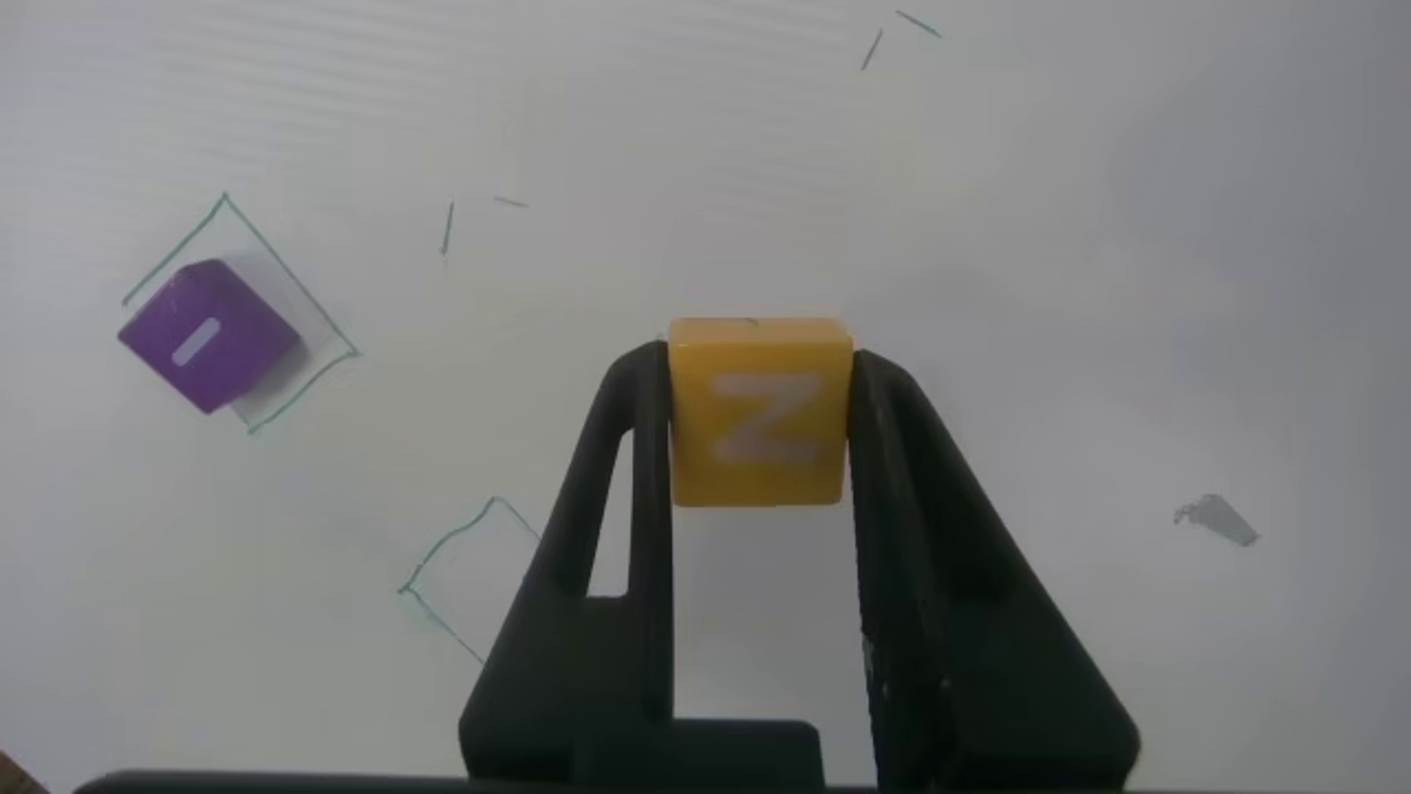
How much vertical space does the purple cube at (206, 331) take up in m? 0.015
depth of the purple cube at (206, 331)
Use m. 0.185
